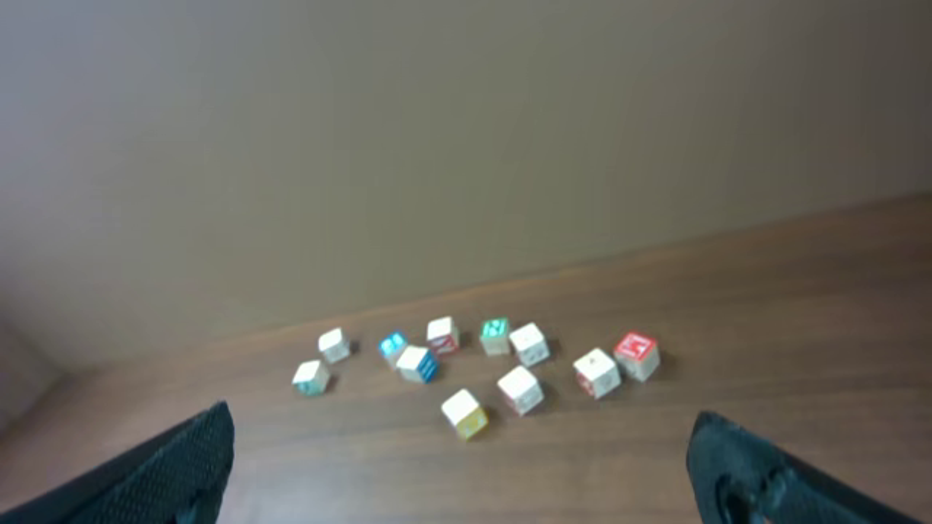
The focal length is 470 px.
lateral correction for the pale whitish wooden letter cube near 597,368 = 12.8 centimeters right
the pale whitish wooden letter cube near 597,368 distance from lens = 45.0 centimeters
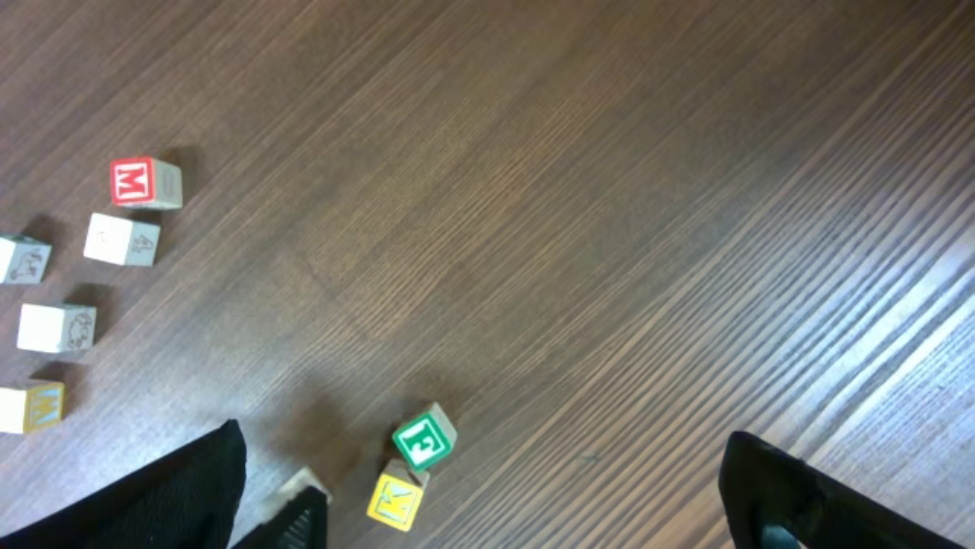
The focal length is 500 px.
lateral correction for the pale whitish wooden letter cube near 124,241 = 24.6 centimeters left
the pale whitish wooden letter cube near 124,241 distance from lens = 33.3 centimeters
